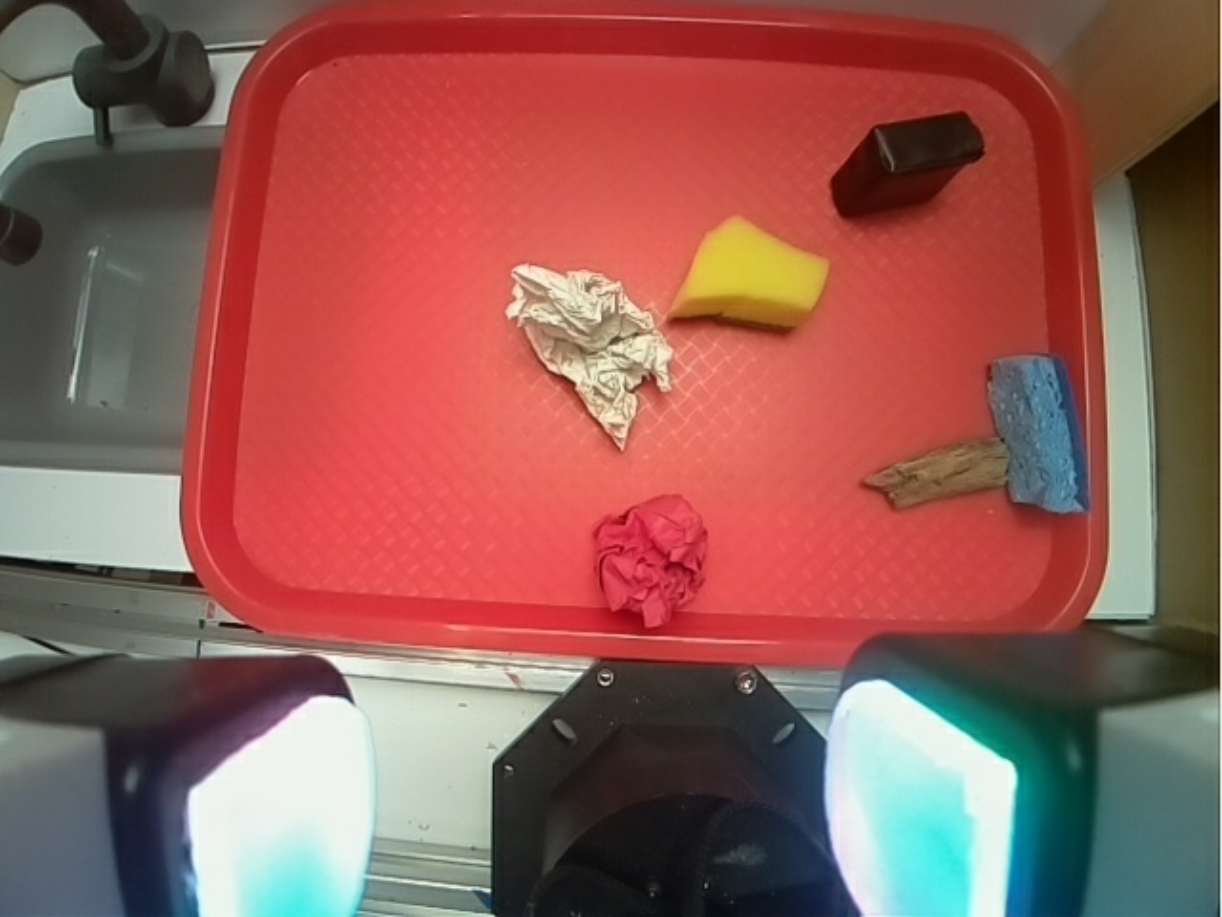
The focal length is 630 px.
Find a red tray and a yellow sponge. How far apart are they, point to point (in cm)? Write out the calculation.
Red tray: pixel (270, 556), depth ≈ 28.3 cm
Yellow sponge: pixel (755, 276), depth ≈ 26.1 cm
Offset in the image plane ≈ 24.6 cm
Depth offset = 28.3 − 26.1 = 2.2 cm
Distance = √(offset in the image plane² + depth offset²) = √(24.6² + 2.2²) = 24.7 cm
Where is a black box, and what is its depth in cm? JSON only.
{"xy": [905, 165], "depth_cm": 25.1}
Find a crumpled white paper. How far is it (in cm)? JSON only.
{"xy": [590, 341], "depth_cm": 26.7}
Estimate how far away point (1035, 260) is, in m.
0.283
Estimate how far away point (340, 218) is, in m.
0.298
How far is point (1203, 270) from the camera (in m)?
0.250
